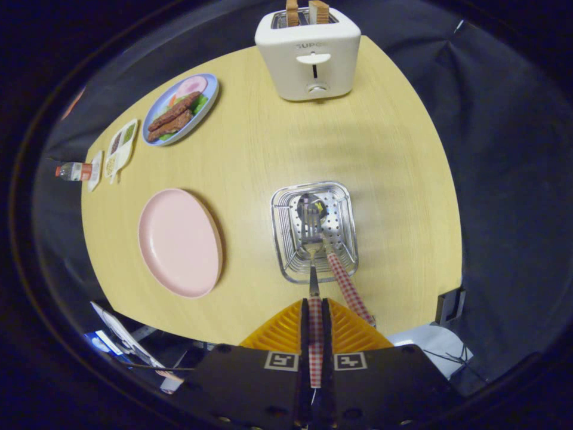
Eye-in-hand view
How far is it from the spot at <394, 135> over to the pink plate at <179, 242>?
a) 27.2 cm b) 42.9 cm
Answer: b)
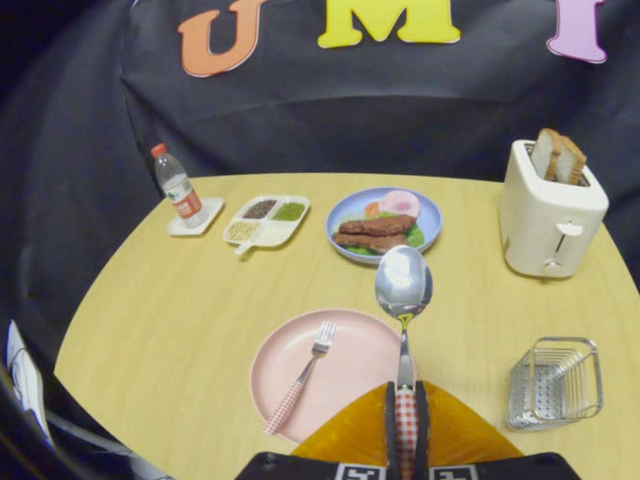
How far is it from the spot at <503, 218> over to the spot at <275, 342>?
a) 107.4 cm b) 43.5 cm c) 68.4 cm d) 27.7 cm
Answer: b)
